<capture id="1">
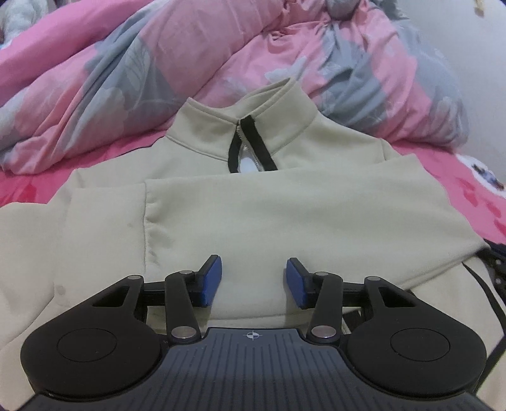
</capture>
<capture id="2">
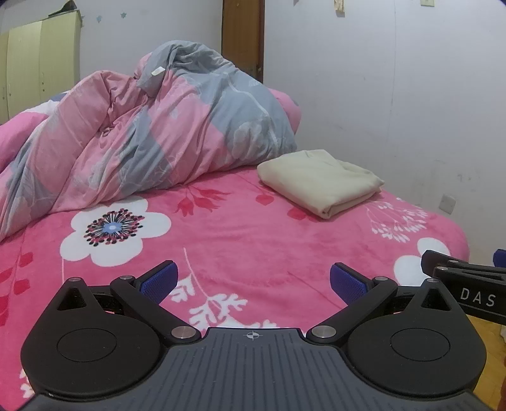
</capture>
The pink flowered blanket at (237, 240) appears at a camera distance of 0.400m.
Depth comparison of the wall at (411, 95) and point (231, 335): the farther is the wall at (411, 95).
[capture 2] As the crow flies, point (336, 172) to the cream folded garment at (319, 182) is 0.093m.
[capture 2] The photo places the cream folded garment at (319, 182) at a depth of 0.490m.
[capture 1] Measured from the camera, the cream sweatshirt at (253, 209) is 0.201m away.
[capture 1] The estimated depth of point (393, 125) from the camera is 0.349m.
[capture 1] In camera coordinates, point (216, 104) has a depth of 0.310m.
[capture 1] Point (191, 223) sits 0.186m from the camera.
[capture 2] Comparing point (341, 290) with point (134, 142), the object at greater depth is point (134, 142).
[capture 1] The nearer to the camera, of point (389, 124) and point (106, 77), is point (106, 77).
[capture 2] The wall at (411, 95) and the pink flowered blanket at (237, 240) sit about 1.184m from each other.
